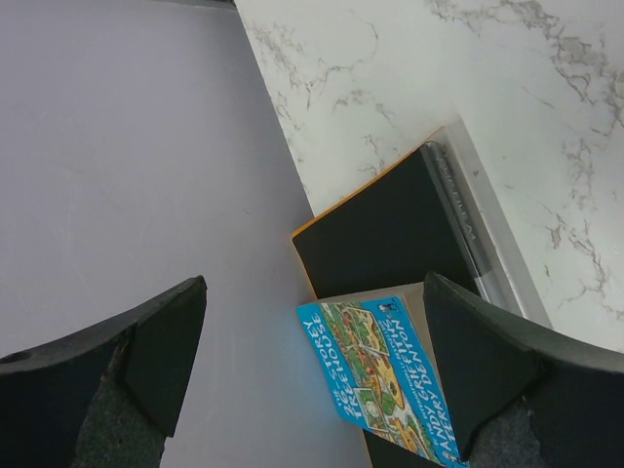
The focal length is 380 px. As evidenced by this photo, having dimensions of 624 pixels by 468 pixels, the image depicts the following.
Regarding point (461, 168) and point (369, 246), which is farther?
point (369, 246)

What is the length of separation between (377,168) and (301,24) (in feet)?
0.51

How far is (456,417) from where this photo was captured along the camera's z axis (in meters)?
0.12

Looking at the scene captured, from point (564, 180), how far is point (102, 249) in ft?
1.18

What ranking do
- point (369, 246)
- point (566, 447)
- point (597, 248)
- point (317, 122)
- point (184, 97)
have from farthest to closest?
point (184, 97), point (317, 122), point (369, 246), point (597, 248), point (566, 447)

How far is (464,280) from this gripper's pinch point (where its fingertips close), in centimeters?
12.2

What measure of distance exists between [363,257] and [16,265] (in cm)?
28.6

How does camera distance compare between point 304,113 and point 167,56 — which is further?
point 167,56

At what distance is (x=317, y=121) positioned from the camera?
36.3 centimetres

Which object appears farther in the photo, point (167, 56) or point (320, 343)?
point (167, 56)

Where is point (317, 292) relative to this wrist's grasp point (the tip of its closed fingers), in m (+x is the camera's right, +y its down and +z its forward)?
(0.002, 0.045, 0.282)

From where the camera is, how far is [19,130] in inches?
13.24

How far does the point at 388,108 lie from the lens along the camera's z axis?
0.953ft

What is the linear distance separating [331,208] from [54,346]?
0.29 meters

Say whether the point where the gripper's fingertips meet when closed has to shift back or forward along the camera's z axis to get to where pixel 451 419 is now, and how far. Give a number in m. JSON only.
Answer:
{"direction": "back", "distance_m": 0.029}

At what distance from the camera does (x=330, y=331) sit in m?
0.37

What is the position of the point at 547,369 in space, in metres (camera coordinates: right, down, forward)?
(0.042, 0.025, 0.070)

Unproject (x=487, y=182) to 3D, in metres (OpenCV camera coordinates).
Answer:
(0.107, -0.033, 0.240)

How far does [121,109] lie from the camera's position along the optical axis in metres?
0.39

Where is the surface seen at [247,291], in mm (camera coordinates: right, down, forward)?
(-74, 59, 405)

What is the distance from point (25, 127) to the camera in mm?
339

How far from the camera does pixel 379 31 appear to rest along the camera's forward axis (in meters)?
0.28

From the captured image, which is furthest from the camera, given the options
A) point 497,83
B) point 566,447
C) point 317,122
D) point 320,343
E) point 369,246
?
point 320,343

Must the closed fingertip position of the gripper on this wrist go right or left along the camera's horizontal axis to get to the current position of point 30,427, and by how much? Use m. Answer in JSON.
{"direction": "left", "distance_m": 0.044}

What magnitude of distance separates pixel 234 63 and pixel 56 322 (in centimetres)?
35.1

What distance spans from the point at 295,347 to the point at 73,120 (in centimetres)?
31.7

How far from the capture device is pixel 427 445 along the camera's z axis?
278 mm
